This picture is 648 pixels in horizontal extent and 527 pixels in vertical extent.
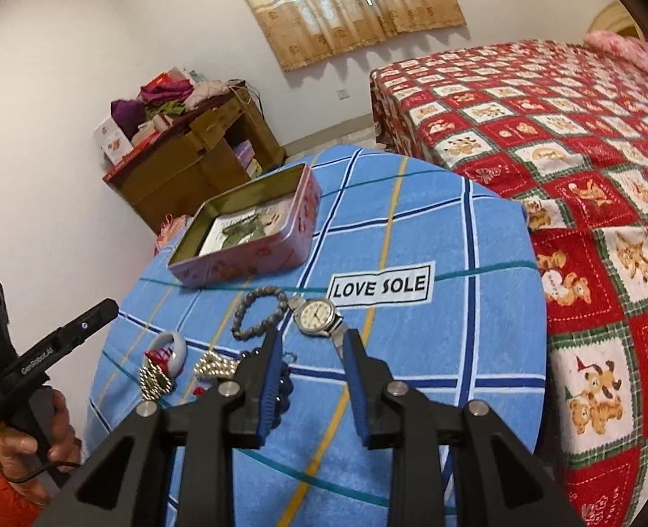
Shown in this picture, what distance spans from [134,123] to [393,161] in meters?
1.496

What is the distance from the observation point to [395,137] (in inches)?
43.25

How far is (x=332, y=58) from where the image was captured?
1.683 metres

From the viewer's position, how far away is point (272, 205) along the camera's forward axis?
16.13 inches

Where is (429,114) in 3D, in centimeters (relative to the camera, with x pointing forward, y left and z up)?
(45.7, -21.3, 29.3)

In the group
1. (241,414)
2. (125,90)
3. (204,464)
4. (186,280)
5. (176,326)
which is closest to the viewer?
(204,464)

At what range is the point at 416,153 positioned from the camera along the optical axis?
0.655 metres

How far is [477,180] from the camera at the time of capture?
28.3 centimetres

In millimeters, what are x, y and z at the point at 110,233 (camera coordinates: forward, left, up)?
(1117, 1122, 167)

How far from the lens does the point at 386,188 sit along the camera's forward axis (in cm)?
30.5

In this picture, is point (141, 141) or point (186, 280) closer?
point (186, 280)

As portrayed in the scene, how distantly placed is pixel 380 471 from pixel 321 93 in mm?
2324

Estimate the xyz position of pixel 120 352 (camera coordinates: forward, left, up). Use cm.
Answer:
(31.2, 30.4, -13.5)

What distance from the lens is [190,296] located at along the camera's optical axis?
0.345 metres

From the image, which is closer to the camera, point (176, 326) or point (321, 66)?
point (176, 326)

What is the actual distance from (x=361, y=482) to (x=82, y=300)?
1371 millimetres

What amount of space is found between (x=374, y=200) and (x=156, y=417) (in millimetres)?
289

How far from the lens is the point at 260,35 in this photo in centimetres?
151.8

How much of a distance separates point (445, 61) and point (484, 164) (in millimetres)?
855

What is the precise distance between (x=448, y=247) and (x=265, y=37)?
2.234 metres

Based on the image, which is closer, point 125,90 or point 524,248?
point 524,248

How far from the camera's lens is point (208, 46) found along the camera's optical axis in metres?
1.526

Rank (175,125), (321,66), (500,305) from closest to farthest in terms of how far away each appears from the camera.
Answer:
(500,305) → (175,125) → (321,66)
